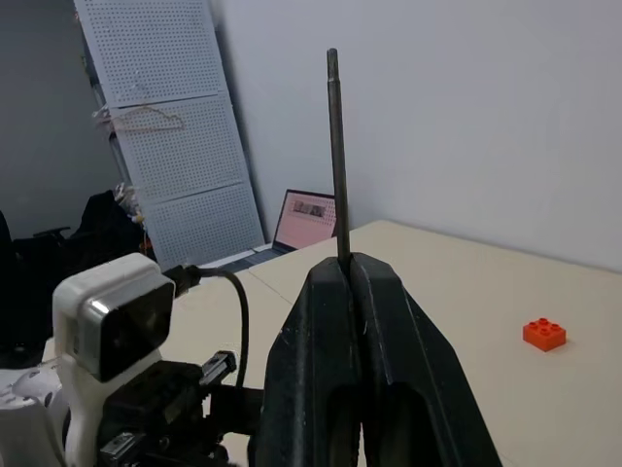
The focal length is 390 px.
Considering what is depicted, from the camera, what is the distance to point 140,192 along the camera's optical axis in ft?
3.92

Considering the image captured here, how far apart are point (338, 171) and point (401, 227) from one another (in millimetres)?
814

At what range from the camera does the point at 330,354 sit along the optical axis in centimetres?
6.1

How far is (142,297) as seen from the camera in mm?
172

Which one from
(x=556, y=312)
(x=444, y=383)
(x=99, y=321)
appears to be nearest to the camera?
(x=444, y=383)

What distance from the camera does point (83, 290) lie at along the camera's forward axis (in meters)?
0.16

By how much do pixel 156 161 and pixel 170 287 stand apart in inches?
44.66

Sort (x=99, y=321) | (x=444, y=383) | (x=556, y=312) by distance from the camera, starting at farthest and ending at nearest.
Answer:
(x=556, y=312) → (x=99, y=321) → (x=444, y=383)

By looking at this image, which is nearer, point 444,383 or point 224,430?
point 444,383

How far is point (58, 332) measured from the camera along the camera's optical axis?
0.540 feet

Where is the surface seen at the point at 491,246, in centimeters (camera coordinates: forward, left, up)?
(71.5, -34.9, -2.2)

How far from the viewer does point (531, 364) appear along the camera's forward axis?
411 mm

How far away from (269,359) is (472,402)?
3.3 cm

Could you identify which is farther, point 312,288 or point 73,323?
point 73,323

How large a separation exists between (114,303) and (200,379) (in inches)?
2.54

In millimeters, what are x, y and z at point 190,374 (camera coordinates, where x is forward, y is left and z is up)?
(194, 59, -71)

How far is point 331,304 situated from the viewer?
7.1 cm

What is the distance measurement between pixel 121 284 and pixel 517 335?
0.46 metres

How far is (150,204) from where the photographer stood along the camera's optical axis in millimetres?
1222

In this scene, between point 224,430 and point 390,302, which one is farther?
point 224,430

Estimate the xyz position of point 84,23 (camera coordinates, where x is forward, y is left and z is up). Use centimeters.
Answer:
(103.3, 60.6, 57.9)

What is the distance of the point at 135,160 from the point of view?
116.9cm
